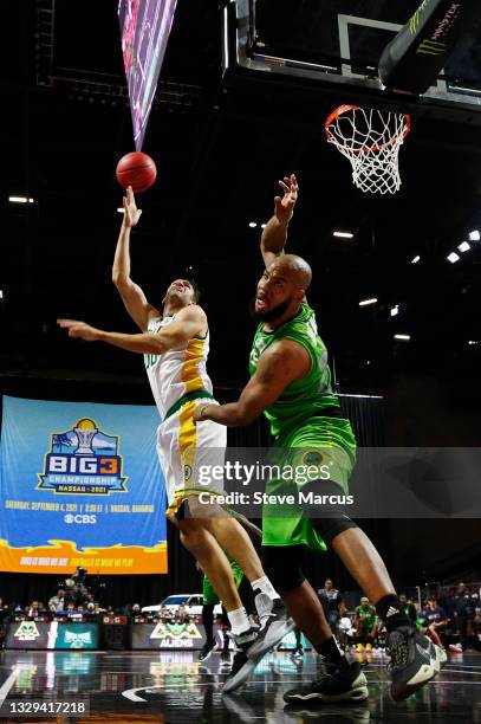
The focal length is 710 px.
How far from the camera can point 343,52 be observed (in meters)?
6.02

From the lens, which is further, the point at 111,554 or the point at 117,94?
the point at 111,554

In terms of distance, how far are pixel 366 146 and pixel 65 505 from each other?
11798 millimetres

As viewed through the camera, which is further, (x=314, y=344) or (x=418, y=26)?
(x=418, y=26)

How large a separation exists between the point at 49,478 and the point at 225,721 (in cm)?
1557

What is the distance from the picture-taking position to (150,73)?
505 centimetres

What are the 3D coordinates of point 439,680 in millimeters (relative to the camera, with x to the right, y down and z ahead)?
(1174, 1883, 4199)

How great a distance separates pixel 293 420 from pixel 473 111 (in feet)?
13.6

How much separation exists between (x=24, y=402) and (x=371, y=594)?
15906 mm

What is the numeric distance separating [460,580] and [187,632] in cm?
722

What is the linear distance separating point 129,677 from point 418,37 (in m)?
4.84

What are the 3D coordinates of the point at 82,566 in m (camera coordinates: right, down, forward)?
(-3.70, 4.77, 16.61)

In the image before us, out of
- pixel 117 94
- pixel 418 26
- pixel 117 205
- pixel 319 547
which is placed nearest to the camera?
pixel 319 547

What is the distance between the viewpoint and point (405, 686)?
226 cm

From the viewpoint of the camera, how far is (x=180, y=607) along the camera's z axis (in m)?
15.9

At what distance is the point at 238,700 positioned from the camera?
2.87 meters

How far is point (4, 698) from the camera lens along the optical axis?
113 inches

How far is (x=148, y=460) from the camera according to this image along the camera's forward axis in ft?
57.6

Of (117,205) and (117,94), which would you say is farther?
(117,205)

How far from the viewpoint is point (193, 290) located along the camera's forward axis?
179 inches

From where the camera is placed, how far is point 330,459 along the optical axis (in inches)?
112

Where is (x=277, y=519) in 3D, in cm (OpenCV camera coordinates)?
(15, 65, 291)

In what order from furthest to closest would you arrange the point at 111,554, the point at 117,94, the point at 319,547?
the point at 111,554 > the point at 117,94 > the point at 319,547
